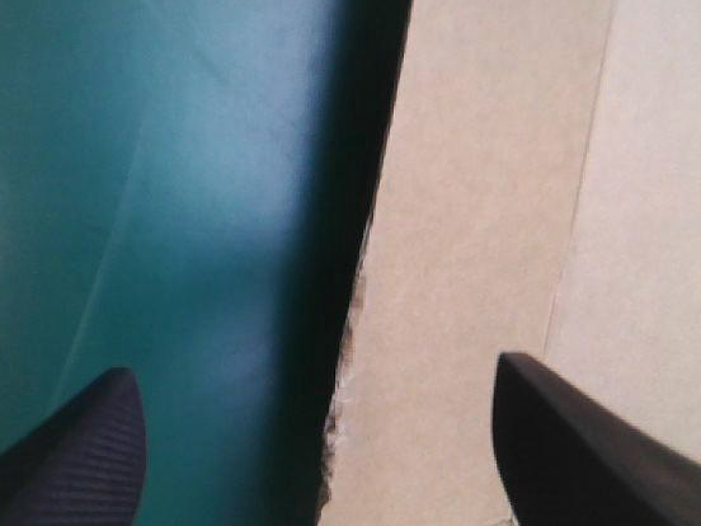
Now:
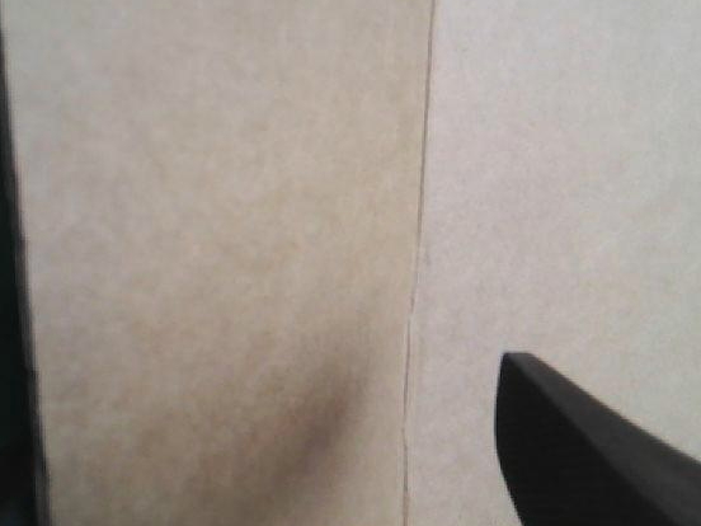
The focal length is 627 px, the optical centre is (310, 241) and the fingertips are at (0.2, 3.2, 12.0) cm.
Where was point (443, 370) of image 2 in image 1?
[576, 336]
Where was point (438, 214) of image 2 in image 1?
[586, 221]
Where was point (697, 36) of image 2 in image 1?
out of view
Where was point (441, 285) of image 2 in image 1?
[582, 271]
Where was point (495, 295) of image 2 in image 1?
[622, 294]
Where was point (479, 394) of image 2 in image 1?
[600, 366]
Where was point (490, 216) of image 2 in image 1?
[623, 236]
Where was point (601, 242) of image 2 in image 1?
out of view
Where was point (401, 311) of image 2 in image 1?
[552, 277]
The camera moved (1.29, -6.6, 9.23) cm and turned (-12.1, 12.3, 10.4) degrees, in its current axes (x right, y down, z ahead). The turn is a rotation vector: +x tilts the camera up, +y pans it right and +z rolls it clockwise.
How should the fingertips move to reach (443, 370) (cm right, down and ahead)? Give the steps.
Same point in image 1: (576, 336)
Lens distortion: small
Without the rotation = (576, 336) rotated by (12.1, -12.3, -10.4) degrees = (428, 167)
Shift in y = 167 - 370 = -203 px
Pixels from centre = 167 - 241 = -74 px
Depth = (focal length * move down - pixels from centre * move ahead) / shift = (627 * (-6.6) - (-74) * 9.23) / (-203) = (-4138.2 - (-683.02)) / (-203) = -3455.18 / (-203) = 17.0 cm
Right of the camera = (x - centre x) * depth / focal length = (443 - 310) * 17.0 / 627 = 3.6 cm
Down from the camera = (y - centre y) * depth / focal length = (370 - 241) * 17.0 / 627 = 3.5 cm
Offset = (right, down, depth) - fingertips = (3.6, 3.5, 17.0) - (0.2, 3.2, 12.0) = (3.4, 0.3, 5.0) cm
Between the fingers? no
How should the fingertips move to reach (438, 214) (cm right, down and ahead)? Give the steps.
Same point in image 1: (586, 221)
Lens distortion: small
Without the rotation = (586, 221) rotated by (12.1, -12.3, -10.4) degrees = (425, 55)
Shift in y = 55 - 214 = -159 px
Pixels from centre = 55 - 241 = -186 px
Depth = (focal length * move down - pixels from centre * move ahead) / shift = (627 * (-6.6) - (-186) * 9.23) / (-159) = (-4138.2 - (-1716.78)) / (-159) = -2421.42 / (-159) = 15.2 cm
Right of the camera = (x - centre x) * depth / focal length = (438 - 310) * 15.2 / 627 = 3.1 cm
Down from the camera = (y - centre y) * depth / focal length = (214 - 241) * 15.2 / 627 = -0.7 cm
Offset = (right, down, depth) - fingertips = (3.1, -0.7, 15.2) - (0.2, 3.2, 12.0) = (2.9, -3.9, 3.2) cm
Between the fingers? no
